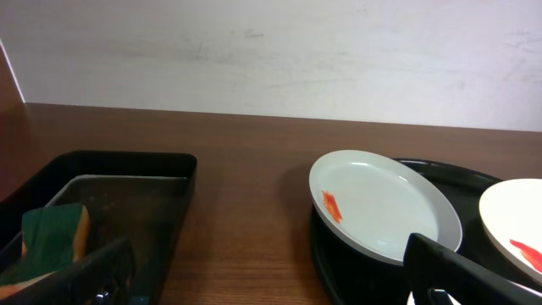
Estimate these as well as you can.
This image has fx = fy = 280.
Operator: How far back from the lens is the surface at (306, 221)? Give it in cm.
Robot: 34.6 centimetres
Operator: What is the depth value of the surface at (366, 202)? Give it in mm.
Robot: 359 millimetres
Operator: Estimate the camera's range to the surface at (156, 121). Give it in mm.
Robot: 568 millimetres
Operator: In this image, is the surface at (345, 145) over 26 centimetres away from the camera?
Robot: yes
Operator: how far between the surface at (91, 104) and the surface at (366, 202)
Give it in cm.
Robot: 62.0 centimetres
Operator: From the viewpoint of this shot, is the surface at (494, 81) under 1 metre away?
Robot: yes
